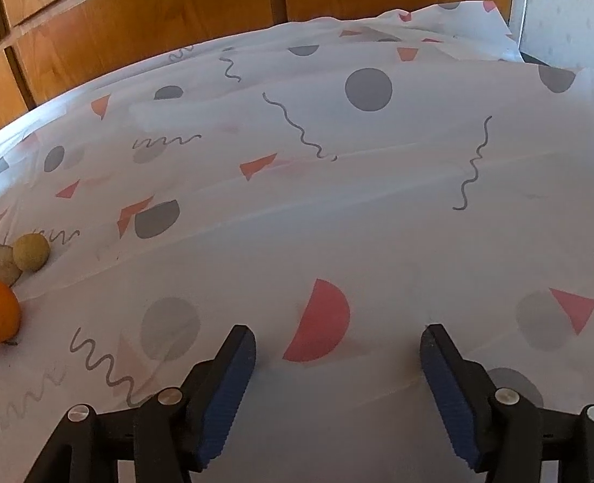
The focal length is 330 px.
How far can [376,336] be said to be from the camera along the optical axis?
121 mm

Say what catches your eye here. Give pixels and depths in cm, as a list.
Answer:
- patterned cloth (398,200): 16.6 cm

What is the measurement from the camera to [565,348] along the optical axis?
99mm

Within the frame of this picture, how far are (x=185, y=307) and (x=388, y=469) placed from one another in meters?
0.106

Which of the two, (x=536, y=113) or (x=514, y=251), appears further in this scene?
(x=536, y=113)

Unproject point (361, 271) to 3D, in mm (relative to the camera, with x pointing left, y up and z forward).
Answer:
(-28, -13, 142)

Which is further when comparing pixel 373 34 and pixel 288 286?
pixel 373 34

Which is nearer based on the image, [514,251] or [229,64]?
[514,251]

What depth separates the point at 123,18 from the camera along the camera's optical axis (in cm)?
31.2

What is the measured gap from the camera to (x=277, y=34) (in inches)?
14.07

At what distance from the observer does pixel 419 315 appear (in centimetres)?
12.4

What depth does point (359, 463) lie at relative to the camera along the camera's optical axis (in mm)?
90

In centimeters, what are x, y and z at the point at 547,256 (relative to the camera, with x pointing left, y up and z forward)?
(-12.3, -0.7, 13.0)

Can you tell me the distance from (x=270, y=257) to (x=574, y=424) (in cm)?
13.6

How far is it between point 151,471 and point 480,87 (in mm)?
243

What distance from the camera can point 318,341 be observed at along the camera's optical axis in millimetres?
123

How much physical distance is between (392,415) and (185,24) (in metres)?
0.451

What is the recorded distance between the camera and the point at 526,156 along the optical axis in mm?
173
